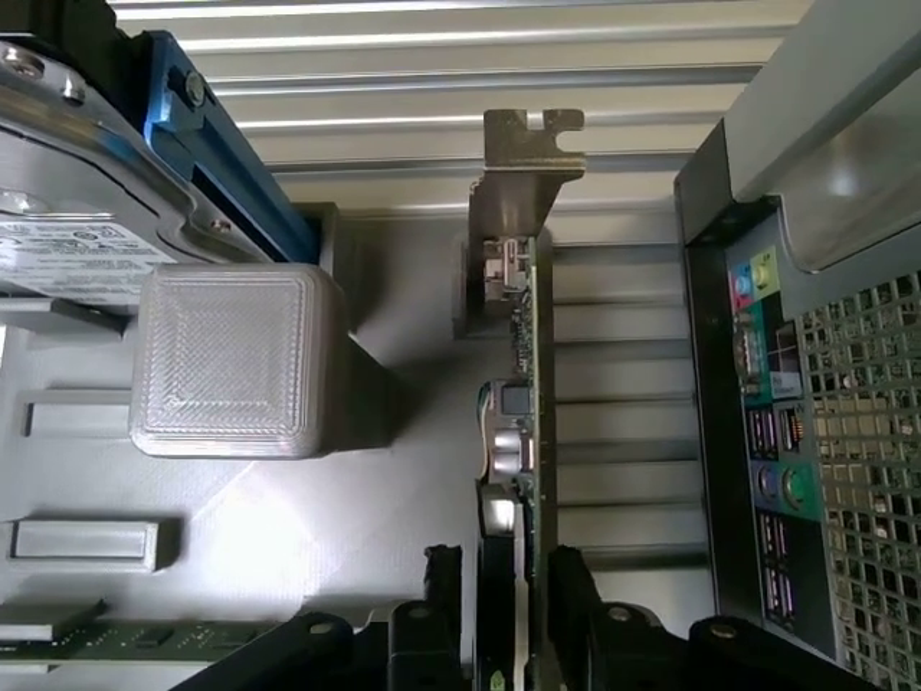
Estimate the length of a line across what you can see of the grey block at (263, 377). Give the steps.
True size ~ 2.8 cm
Edge pixels: (263, 264), (263, 458)
Size in pixels = 458 - 264 = 194 px
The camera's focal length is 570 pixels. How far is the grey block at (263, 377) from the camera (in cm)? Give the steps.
Depth = focal length * true size / size in pixels = 570 * 2.8 / 194 = 8.2 cm
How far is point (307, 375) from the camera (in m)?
0.08
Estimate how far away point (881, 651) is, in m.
0.14
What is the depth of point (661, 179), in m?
0.24
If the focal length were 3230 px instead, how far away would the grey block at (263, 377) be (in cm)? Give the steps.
Depth = focal length * true size / size in pixels = 3230 * 2.8 / 194 = 46.6 cm
